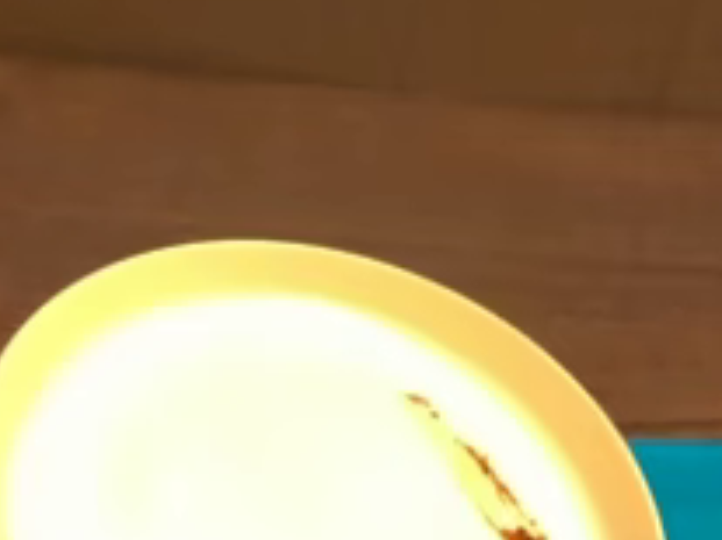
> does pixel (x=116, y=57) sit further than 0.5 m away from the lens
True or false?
True.
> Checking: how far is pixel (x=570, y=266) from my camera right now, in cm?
50.4
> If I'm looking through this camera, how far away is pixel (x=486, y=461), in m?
0.357
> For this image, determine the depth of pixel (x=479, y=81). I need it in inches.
25.4
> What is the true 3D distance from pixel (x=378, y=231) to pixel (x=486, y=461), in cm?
16.2
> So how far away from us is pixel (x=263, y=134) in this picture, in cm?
55.7
